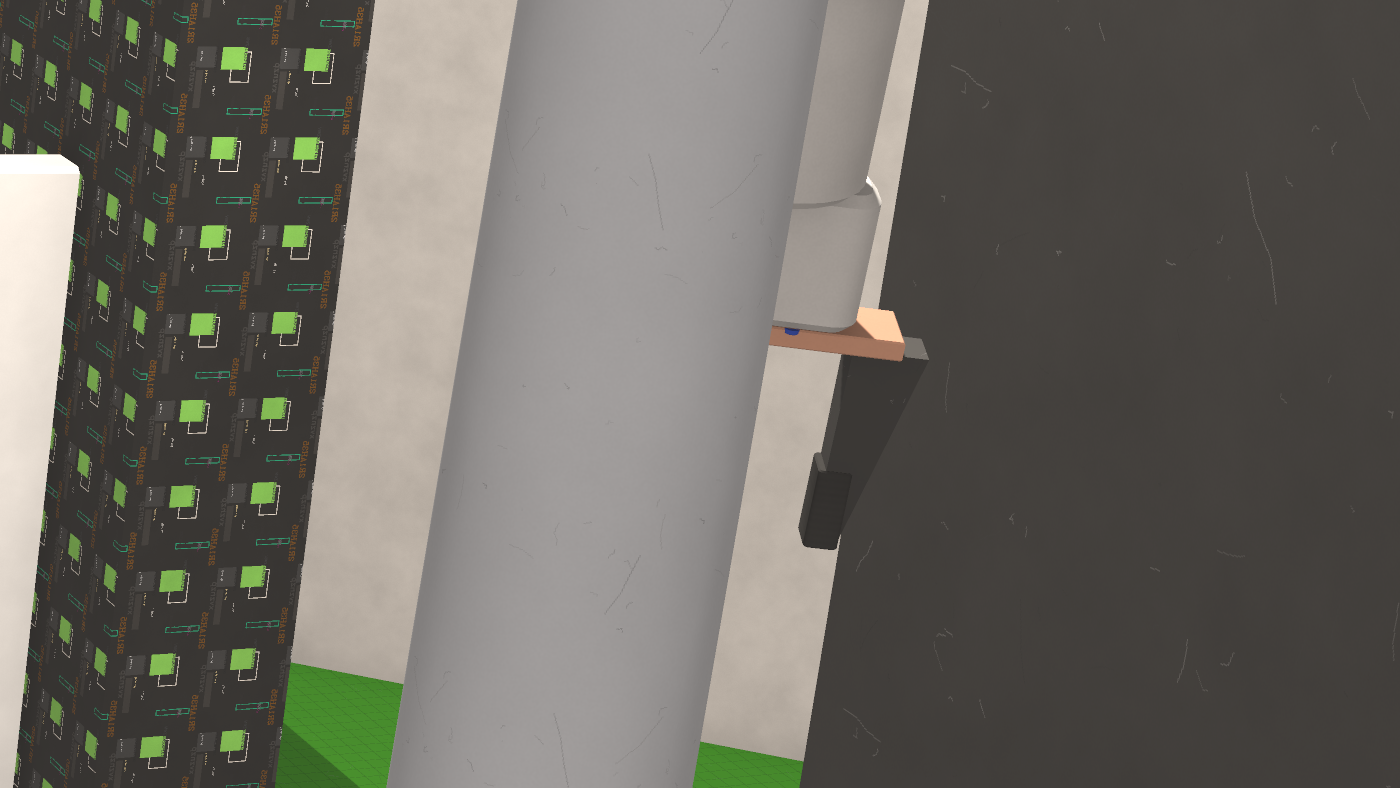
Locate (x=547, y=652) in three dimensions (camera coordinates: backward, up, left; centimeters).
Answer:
(-92.4, -5.7, 3.4)

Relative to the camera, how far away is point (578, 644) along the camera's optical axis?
924mm

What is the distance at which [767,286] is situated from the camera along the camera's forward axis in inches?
36.97

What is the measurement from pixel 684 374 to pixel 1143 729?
0.573 metres

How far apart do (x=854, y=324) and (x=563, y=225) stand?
291 mm

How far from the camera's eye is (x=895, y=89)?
4.081 meters

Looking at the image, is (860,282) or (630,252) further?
(860,282)

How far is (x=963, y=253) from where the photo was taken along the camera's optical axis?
1.542 metres

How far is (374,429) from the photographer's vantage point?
425.1cm

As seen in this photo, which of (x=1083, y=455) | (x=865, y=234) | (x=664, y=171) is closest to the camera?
(x=664, y=171)

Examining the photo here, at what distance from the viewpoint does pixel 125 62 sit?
9.150 feet

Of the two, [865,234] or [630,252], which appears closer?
[630,252]

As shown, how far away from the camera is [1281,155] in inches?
54.70

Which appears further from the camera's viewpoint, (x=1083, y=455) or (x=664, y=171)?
(x=1083, y=455)

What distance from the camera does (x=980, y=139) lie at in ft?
5.024

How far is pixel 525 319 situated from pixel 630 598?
0.066 meters

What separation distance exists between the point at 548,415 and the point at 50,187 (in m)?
1.975

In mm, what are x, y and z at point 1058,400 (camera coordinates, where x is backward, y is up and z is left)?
(-1496, -2, -129)

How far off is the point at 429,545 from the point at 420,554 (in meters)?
3.341

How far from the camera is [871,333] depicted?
1.196 m

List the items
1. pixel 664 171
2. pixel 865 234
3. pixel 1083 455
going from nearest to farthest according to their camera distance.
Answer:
pixel 664 171 → pixel 865 234 → pixel 1083 455

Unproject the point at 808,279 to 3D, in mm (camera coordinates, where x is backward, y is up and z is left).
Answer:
(-1180, 32, -31)

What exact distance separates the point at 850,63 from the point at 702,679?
0.248 m
